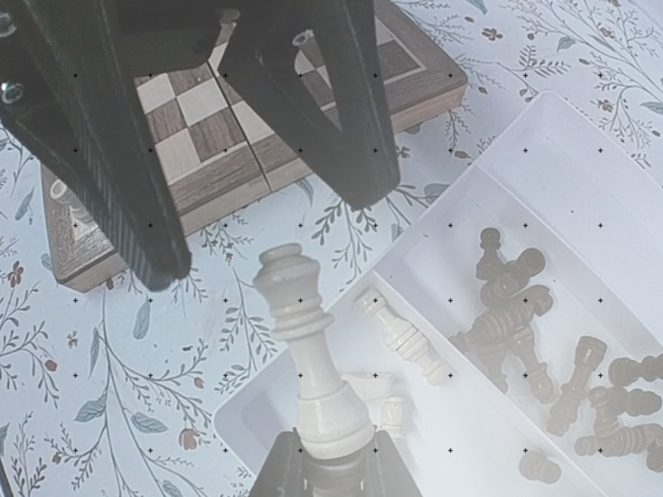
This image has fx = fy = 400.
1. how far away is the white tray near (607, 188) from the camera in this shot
21.6 cm
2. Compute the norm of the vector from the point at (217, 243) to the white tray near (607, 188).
25.1 cm
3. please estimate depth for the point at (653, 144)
23.2 cm
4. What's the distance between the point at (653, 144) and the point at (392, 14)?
22.4 cm
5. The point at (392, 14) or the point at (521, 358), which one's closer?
the point at (521, 358)
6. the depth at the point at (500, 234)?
20.3 cm
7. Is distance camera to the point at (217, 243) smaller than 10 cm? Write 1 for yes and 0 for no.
0
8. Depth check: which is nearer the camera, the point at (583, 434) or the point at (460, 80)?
the point at (583, 434)
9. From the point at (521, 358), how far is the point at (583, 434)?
6.3 cm
